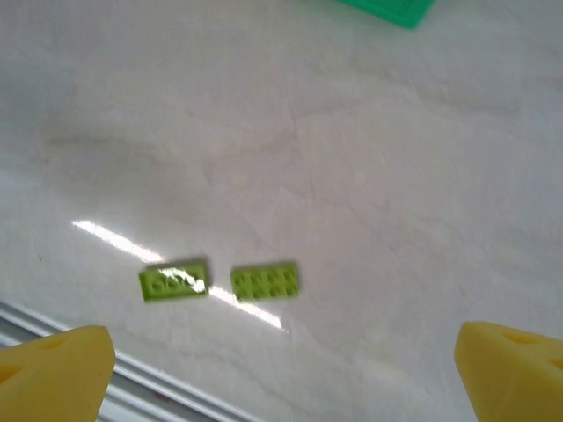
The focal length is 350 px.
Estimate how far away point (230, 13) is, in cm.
29.8
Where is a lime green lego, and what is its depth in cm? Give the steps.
Pixel: (266, 281)
Edges: (232, 285), (297, 279)
Apparent size = √((297 − 232)² + (285 − 279)²) = 65 px
Physical size ≈ 6.2 cm
Distance = focal length × physical size / apparent size = 350 × 6.2 / 65 = 33.4 cm
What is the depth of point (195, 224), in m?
0.33
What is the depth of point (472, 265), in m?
0.33
